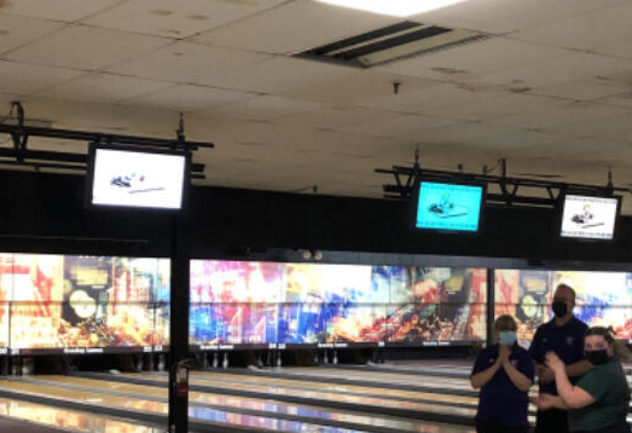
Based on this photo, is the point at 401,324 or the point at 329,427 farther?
the point at 401,324

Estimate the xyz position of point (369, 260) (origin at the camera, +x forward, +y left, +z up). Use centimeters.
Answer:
(1811, -80, -66)

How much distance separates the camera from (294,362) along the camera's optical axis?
79.1 ft

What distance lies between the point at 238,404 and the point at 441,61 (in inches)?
418

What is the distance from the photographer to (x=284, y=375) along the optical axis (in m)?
21.6

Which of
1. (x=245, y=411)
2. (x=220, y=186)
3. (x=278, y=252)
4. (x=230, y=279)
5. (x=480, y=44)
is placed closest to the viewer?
(x=480, y=44)

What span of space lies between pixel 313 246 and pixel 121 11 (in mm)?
6881

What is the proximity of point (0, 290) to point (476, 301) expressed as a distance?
32.5 feet

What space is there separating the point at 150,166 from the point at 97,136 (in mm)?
349

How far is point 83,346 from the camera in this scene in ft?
72.6

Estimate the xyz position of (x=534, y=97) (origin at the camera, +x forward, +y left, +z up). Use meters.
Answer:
(6.82, -1.23, 0.67)

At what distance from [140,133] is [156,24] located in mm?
3279

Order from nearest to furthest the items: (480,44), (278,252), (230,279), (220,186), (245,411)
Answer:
(480,44) → (220,186) → (245,411) → (278,252) → (230,279)

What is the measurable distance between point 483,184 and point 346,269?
619 inches

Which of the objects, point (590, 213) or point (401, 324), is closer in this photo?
point (590, 213)

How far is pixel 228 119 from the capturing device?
771 centimetres

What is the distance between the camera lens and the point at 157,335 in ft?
75.5

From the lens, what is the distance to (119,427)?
44.3 ft

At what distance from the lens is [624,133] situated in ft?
26.5

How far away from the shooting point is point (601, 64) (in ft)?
19.4

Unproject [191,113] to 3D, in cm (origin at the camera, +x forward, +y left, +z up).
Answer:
(756, 75, 62)

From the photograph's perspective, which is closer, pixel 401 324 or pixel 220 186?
pixel 220 186

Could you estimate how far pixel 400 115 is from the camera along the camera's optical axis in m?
7.45
